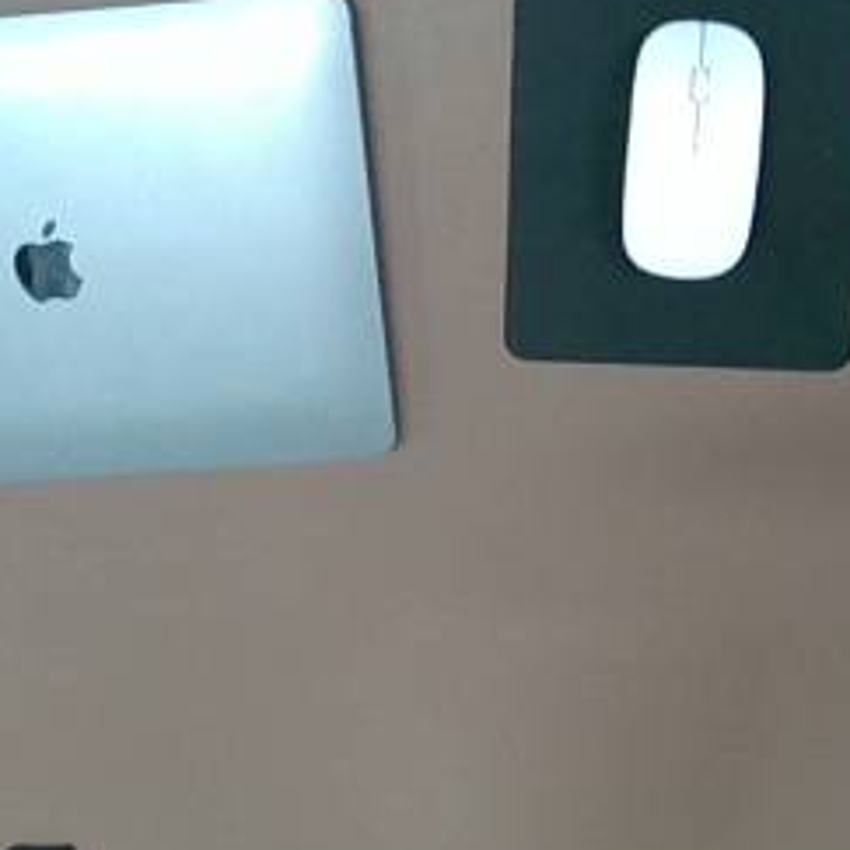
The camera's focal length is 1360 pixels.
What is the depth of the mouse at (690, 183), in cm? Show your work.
Actual size ≈ 11.3 cm
Endpoints: (682, 276), (706, 18)
Size in pixels = √((706 - 682)² + (276 - 18)²) = 259 px
Distance from the camera = focal length · actual size / size in pixels = 1360 · 11.3 / 259 = 59.3 cm
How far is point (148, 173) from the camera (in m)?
0.611
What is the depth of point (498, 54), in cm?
60.8
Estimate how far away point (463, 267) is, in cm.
63.2
